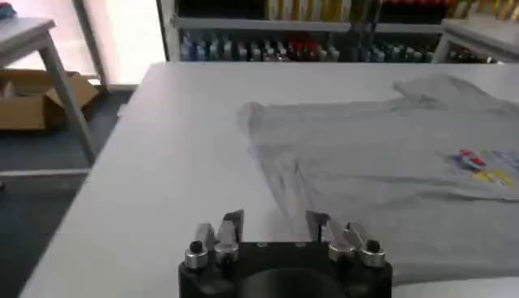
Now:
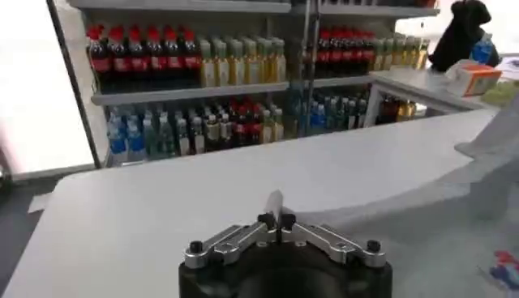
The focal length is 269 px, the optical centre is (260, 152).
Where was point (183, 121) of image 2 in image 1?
[244, 51]
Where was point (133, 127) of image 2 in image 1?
[201, 51]
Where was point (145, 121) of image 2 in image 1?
[211, 48]
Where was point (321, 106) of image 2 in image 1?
[382, 53]
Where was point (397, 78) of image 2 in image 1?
[475, 27]
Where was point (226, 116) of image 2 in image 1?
[284, 51]
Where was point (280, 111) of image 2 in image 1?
[337, 53]
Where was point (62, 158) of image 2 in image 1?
[142, 76]
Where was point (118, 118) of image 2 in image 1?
[190, 42]
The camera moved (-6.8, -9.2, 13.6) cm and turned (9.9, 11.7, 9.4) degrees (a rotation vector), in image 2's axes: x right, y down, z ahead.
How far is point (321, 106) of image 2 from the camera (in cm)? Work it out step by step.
Same point in image 1: (382, 53)
Lens distortion: small
With the camera's turn undone = (382, 53) rotated by (-9.9, -11.7, -9.4) degrees = (305, 95)
Disparity in x = 305 - 321 = -16 px
Pixels from centre = 305 - 260 = 45 px
Depth = (focal length × move right - pixels from centre × move ahead) / disparity = (269 × (-6.8) - 45 × 13.6) / (-16) = (-1829.2 - 612) / (-16) = -2441.2 / (-16) = 152.6 cm
